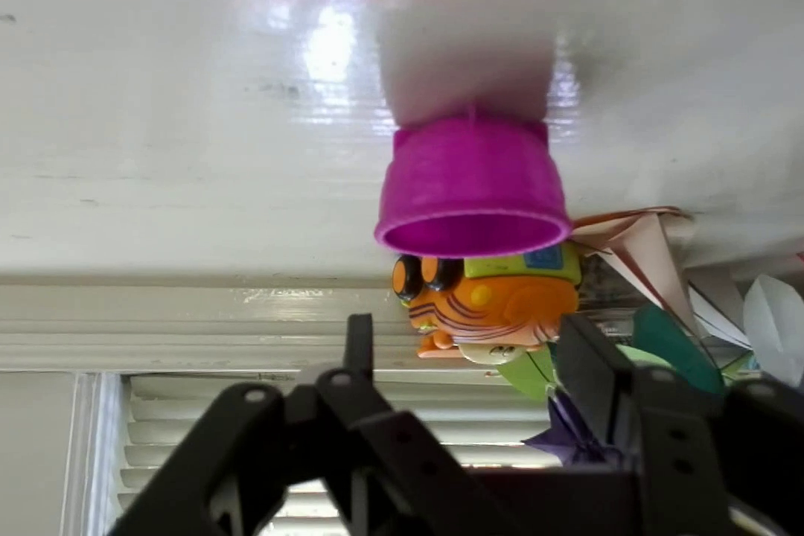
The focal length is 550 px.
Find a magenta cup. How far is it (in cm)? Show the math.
Position in the image: (473, 179)
Edges: (382, 189), (558, 174)
Apparent span = √((558 - 382)² + (189 - 174)²) = 177 px
True span ≈ 5.0 cm
Distance = focal length · true span / apparent span = 550 · 5.0 / 177 = 15.5 cm
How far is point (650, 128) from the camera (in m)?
0.17
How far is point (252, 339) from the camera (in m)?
0.45
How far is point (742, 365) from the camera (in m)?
0.39
